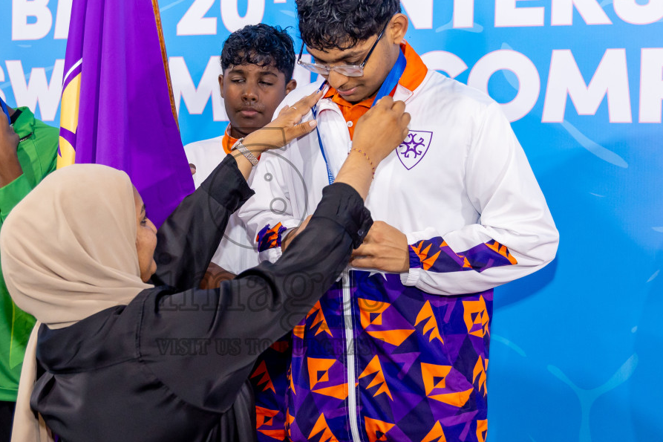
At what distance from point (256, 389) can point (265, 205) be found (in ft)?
1.52

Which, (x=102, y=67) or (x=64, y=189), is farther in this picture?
(x=102, y=67)

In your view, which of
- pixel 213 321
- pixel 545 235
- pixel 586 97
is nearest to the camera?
pixel 213 321

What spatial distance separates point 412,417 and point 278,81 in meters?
1.10

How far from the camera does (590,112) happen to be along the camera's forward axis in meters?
2.30

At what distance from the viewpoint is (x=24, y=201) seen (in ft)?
4.47

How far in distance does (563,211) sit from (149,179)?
1.18m

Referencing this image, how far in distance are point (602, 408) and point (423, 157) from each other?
42.7 inches

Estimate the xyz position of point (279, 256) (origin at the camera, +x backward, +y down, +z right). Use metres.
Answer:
(-1.56, 0.07, -0.10)

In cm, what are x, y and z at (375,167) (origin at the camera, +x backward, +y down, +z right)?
(-160, -11, 8)

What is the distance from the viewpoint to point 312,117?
182 cm

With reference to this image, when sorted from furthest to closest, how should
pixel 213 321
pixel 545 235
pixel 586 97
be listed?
pixel 586 97 → pixel 545 235 → pixel 213 321

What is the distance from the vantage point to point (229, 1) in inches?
99.0

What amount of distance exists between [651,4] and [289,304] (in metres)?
1.47

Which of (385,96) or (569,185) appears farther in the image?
(569,185)

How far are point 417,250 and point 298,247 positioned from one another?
1.12 feet

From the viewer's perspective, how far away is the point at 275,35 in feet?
7.65

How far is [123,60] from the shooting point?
1847 mm

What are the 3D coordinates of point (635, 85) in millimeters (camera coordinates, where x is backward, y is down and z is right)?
(-2272, -367, 824)

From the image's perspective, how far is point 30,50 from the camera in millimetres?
2673

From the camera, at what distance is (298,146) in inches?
72.6

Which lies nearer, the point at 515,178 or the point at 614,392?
the point at 515,178

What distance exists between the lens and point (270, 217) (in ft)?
5.97
